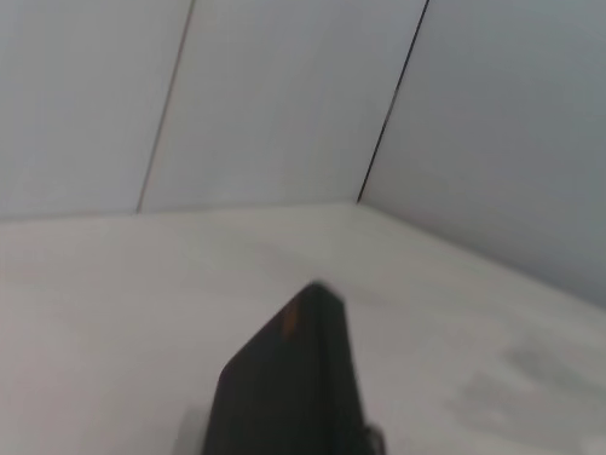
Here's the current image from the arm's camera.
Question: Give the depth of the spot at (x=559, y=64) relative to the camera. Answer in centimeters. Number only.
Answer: 83.3

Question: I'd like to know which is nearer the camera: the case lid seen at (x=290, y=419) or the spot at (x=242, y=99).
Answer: case lid seen at (x=290, y=419)

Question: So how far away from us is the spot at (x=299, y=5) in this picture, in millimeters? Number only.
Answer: 666

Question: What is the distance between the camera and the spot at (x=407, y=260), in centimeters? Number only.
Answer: 73.3

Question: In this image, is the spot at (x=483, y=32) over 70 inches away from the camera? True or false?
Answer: false

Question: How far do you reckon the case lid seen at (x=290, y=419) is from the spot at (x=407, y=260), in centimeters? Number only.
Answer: 51.0

